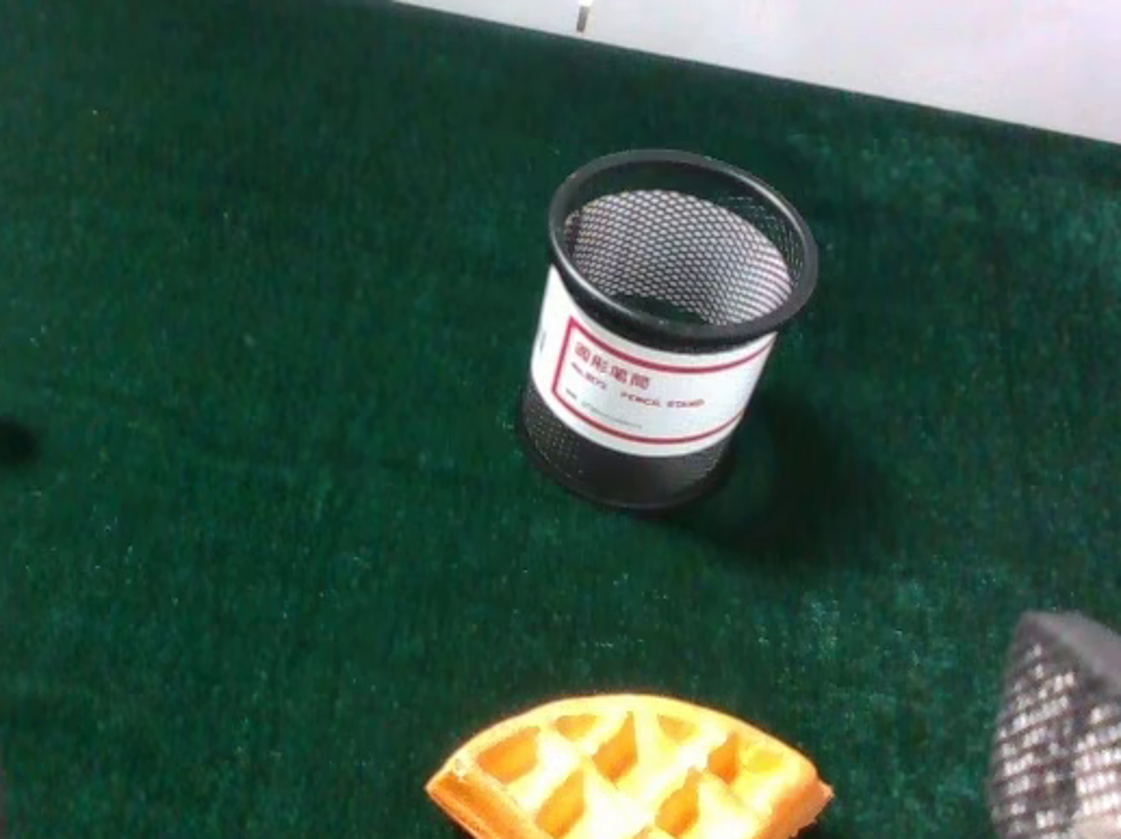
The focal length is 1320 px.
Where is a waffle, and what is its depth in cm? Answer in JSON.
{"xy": [634, 798], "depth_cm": 36.5}
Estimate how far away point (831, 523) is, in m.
0.48
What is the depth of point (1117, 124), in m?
0.66
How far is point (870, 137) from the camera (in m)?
0.64
